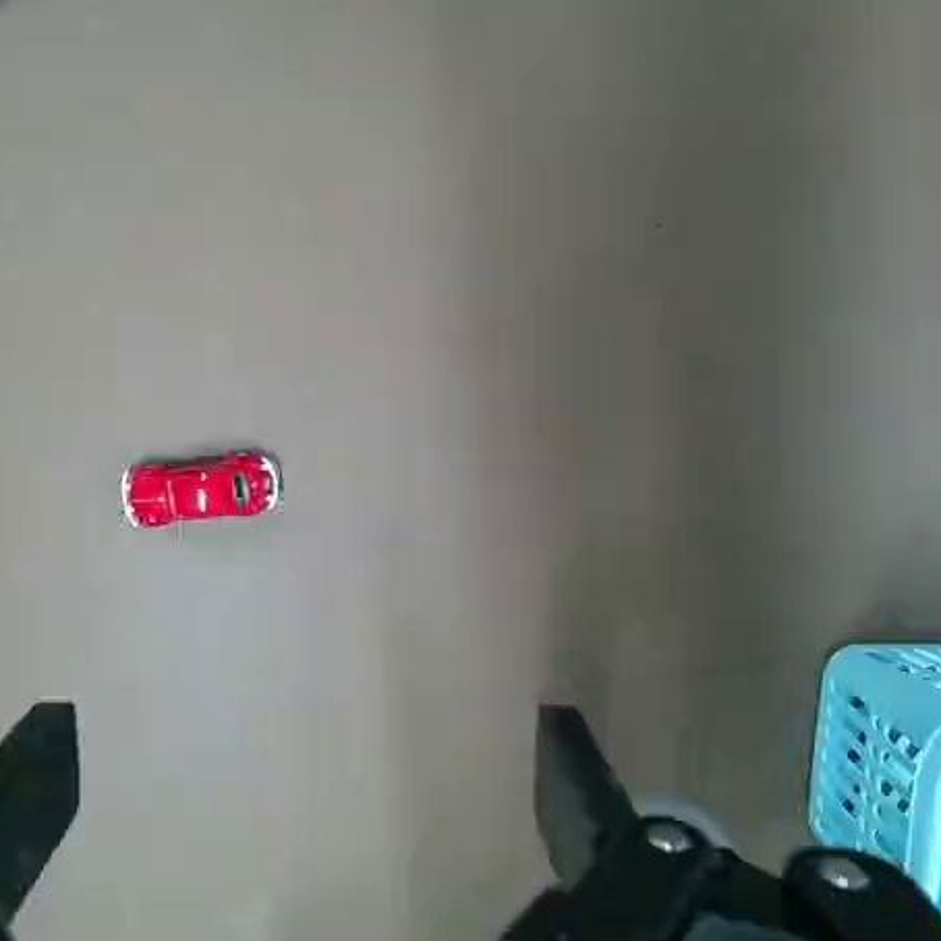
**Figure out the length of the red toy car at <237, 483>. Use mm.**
117

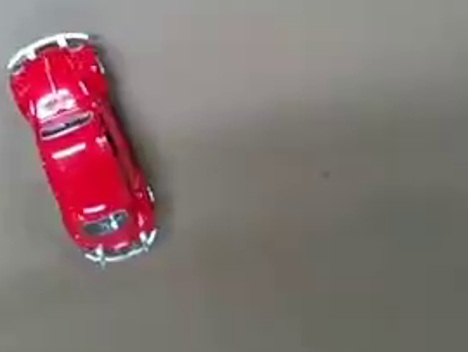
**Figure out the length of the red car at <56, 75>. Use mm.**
118

